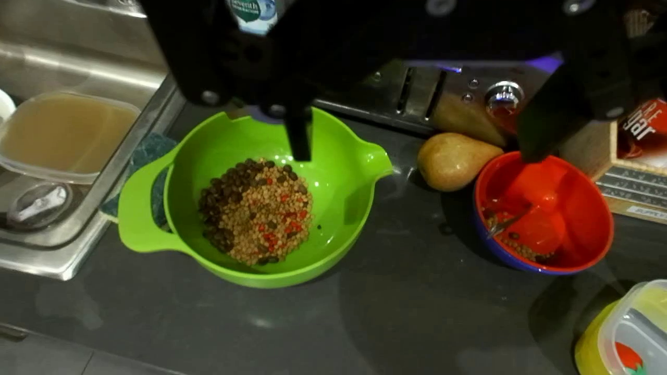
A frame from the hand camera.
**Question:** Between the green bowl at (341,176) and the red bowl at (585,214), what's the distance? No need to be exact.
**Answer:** 251 mm

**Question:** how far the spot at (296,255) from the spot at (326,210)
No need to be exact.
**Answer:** 56 mm

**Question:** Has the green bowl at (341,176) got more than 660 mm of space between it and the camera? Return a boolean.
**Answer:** false

